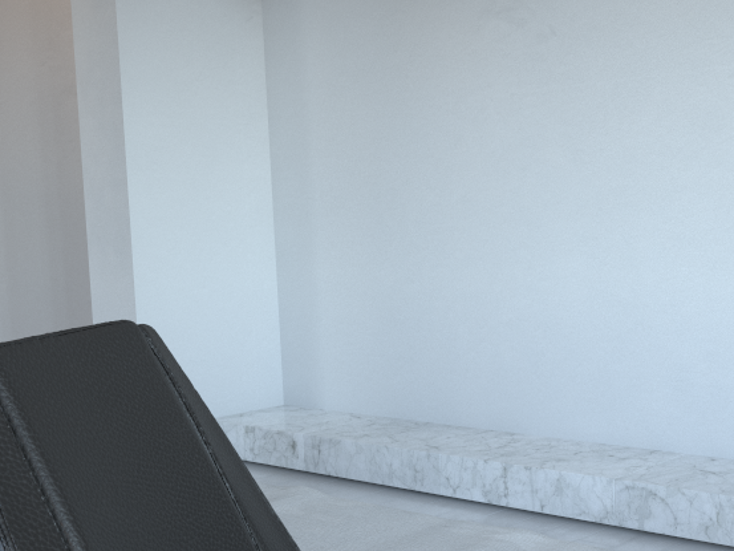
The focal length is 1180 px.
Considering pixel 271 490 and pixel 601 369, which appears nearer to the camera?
pixel 601 369

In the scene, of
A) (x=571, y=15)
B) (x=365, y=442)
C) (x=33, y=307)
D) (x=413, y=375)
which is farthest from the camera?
(x=33, y=307)

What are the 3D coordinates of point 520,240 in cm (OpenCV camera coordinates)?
(52, -12, 393)

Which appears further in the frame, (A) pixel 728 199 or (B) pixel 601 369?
(B) pixel 601 369

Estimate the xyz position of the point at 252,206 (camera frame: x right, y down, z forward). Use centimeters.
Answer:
(-45, -28, 479)

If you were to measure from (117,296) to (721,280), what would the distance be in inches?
89.2

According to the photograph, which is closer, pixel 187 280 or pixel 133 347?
pixel 133 347

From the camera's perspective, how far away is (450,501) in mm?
3733

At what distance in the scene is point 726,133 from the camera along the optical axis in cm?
334

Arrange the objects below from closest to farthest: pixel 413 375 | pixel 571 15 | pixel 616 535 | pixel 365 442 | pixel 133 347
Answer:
1. pixel 133 347
2. pixel 616 535
3. pixel 571 15
4. pixel 365 442
5. pixel 413 375

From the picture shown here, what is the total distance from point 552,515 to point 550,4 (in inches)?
63.8

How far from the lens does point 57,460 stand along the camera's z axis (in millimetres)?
1134

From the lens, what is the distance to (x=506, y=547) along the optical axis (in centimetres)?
314

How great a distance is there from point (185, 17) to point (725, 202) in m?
2.24

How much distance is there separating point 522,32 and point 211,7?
4.52 ft

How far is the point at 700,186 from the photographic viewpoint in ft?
11.2

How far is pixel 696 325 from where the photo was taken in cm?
346

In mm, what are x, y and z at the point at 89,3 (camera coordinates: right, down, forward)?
(-1015, -1002, 4490)

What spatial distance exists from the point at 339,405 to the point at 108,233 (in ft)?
3.58

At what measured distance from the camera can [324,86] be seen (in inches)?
180

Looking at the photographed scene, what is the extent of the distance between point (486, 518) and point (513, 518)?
8 cm

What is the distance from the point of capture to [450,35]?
4.09 m

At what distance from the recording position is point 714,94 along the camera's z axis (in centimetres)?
336
